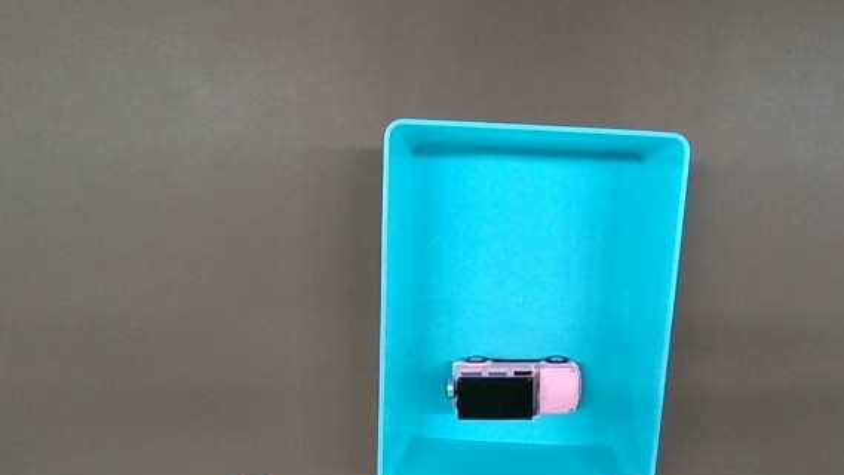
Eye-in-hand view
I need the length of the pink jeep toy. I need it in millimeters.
129 millimeters, roughly.
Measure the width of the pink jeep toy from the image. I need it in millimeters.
roughly 56 millimeters
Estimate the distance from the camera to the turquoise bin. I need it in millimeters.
Estimated at 565 millimeters.
